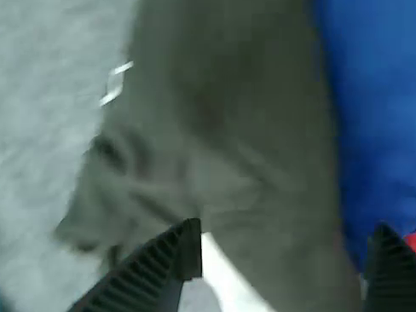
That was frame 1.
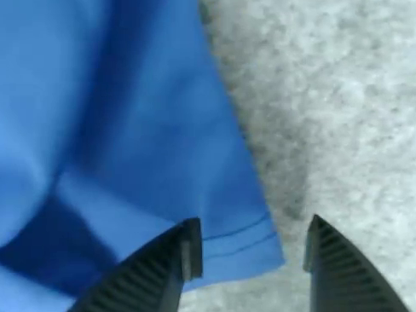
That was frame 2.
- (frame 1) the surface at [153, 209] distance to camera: 0.20 m
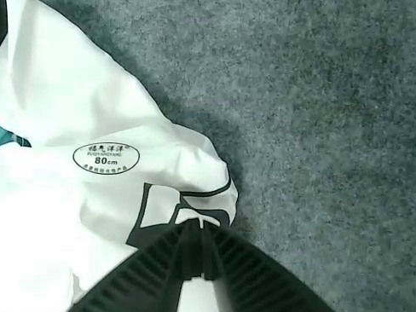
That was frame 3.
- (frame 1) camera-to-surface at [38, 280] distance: 0.24 m
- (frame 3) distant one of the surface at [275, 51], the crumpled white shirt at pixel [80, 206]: the surface at [275, 51]
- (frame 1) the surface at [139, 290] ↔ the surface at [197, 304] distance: 0.15 m
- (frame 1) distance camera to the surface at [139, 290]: 0.10 m
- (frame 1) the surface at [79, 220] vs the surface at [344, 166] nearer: the surface at [344, 166]
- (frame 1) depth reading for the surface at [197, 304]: 0.23 m
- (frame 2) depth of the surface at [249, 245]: 0.13 m
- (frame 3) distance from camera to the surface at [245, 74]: 0.24 m
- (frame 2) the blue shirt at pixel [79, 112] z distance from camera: 0.11 m
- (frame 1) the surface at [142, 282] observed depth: 0.10 m
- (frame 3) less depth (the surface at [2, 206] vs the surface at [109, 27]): the surface at [2, 206]
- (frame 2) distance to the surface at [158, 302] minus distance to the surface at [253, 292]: -0.05 m
